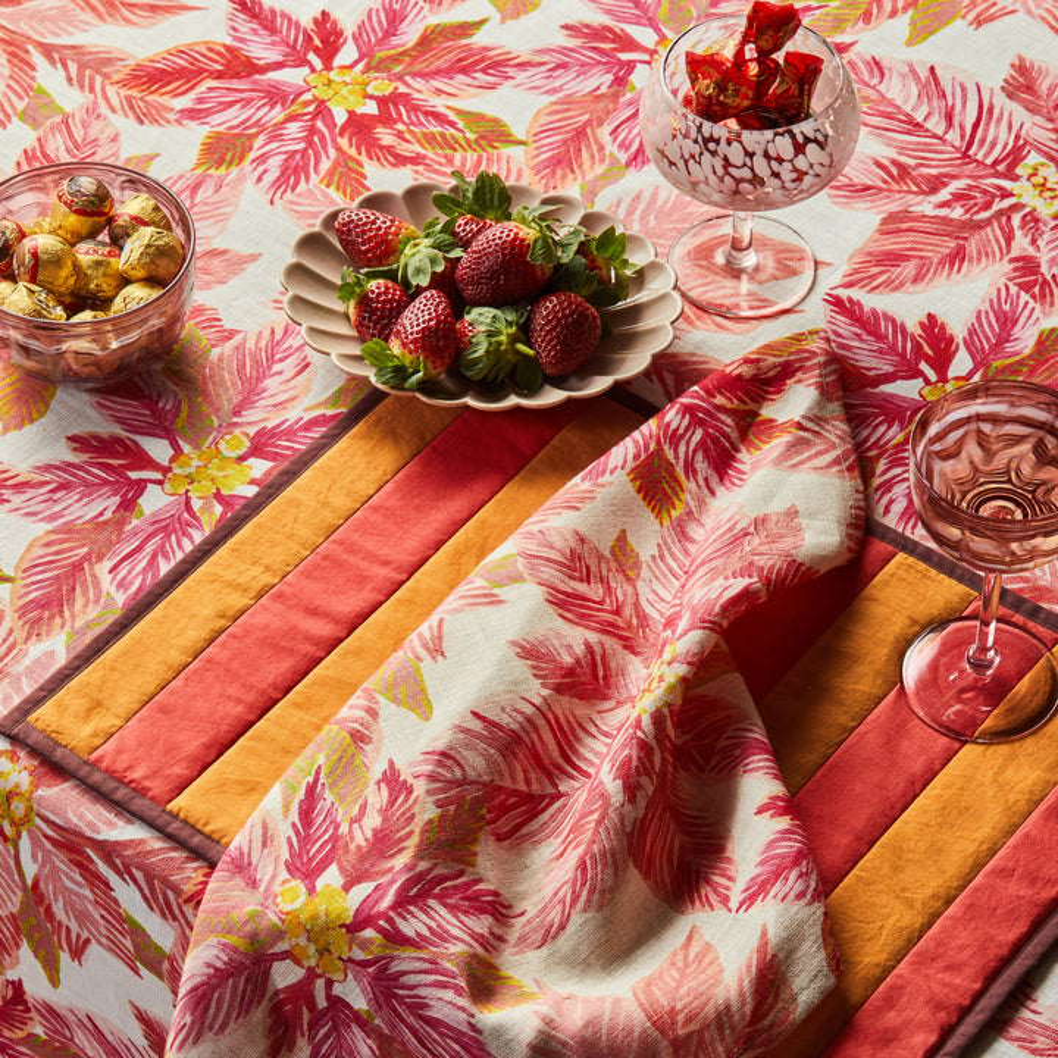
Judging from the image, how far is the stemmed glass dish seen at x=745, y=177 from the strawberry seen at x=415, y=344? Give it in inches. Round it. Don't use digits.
six inches

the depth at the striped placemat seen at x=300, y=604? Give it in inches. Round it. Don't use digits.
thirty-five inches

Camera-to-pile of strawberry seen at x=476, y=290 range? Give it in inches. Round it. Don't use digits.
thirty-seven inches

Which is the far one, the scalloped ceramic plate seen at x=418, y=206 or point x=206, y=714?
the scalloped ceramic plate seen at x=418, y=206

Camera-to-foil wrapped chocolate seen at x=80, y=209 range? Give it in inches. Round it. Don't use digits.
thirty-eight inches

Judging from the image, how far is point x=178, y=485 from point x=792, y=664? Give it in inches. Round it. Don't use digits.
ten inches

